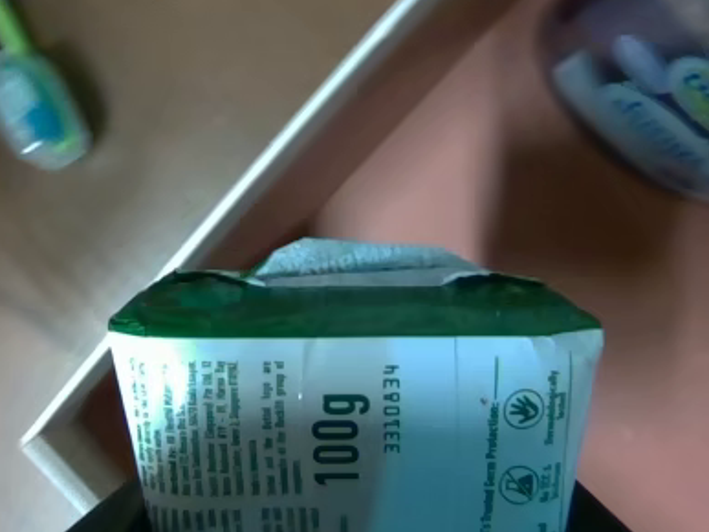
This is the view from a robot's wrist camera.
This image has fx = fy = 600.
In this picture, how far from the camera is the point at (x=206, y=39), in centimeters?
20.1 centimeters
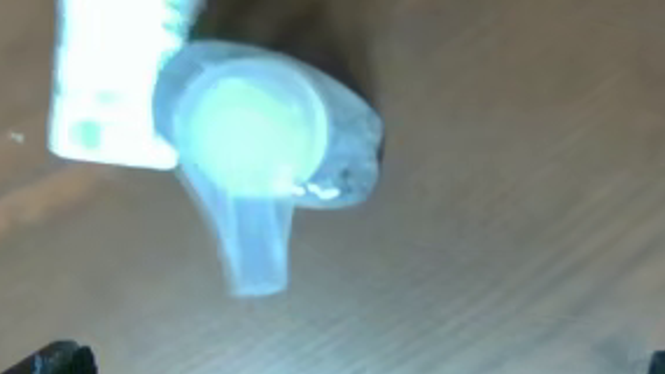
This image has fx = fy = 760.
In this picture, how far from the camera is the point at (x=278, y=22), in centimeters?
34.2 centimeters
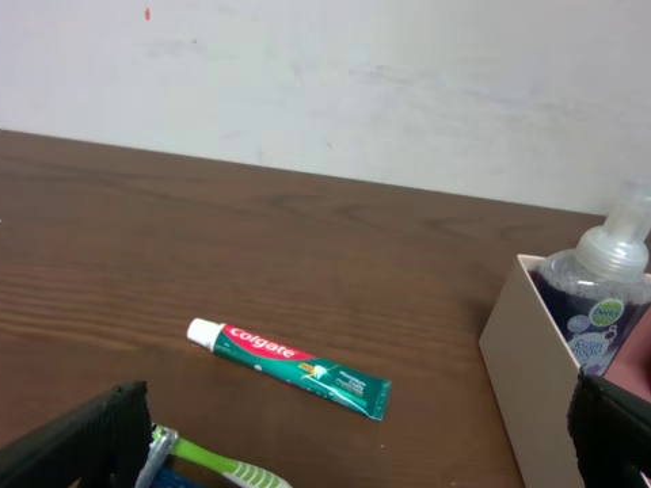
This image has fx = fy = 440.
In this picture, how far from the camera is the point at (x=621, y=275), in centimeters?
27.0 centimeters
